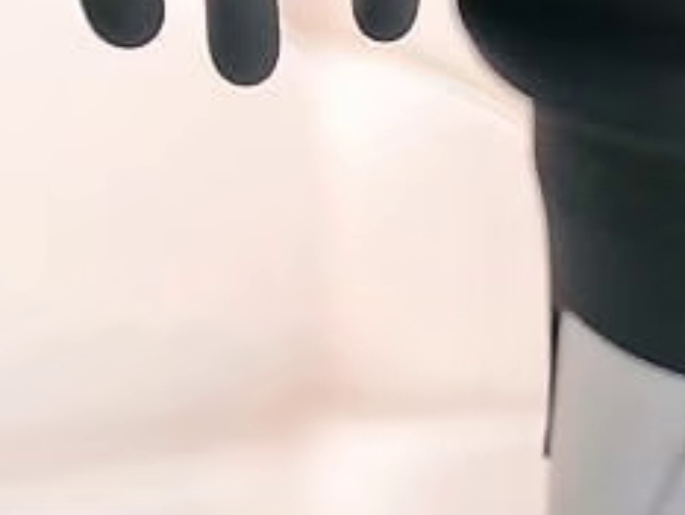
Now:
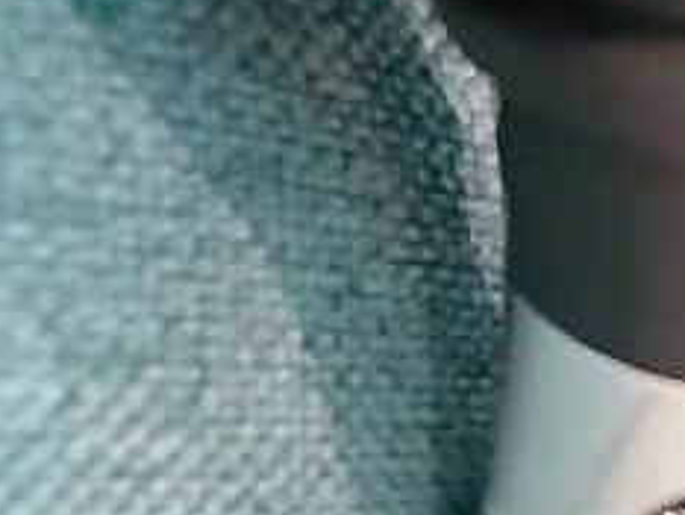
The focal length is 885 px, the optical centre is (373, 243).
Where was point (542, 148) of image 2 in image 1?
on the gripper
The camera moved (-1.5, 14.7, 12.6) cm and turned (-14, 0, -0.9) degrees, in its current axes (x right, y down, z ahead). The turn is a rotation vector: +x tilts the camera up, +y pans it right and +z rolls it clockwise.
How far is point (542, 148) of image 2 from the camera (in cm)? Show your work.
Match in image 1: it moves with the camera, so can't triangulate
Depth ~ 6.7 cm
